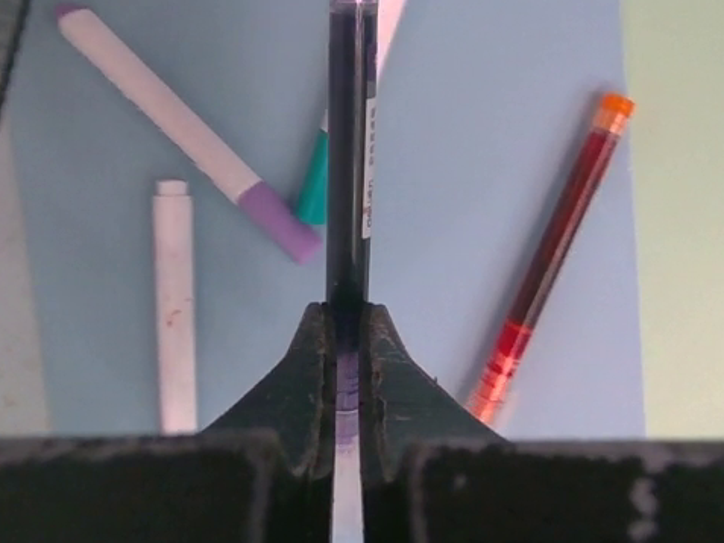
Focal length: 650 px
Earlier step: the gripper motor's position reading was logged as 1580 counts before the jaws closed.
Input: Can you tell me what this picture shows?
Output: A dark gripper holds a dark pen upright in the view, above a bluish surface with several white-bodied markers and a red pen with an orange end lying on it.
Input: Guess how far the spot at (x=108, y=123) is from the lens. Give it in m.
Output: 0.231 m.
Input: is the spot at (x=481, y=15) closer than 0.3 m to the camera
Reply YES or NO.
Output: YES.
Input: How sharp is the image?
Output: Rather soft and slightly blurry.
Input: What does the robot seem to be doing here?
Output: It seems to be picking up or moving a pen.
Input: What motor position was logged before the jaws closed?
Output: 1580 counts
